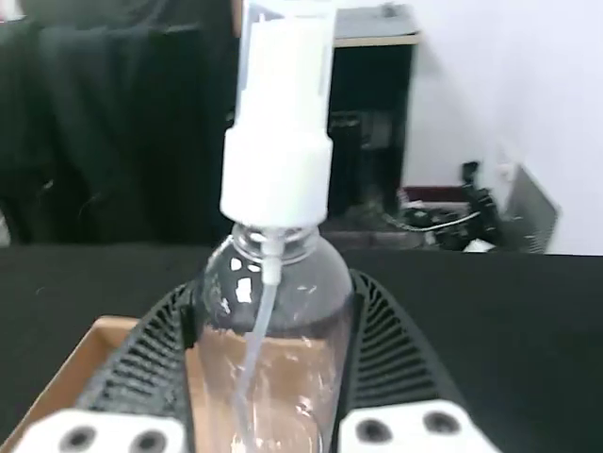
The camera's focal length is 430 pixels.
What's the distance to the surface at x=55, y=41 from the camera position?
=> around 57.0 centimetres
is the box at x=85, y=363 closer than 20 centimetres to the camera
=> no
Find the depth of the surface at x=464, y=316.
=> around 32.9 centimetres
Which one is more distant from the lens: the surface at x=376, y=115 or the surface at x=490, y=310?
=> the surface at x=376, y=115
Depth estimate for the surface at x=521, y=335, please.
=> around 31.3 centimetres
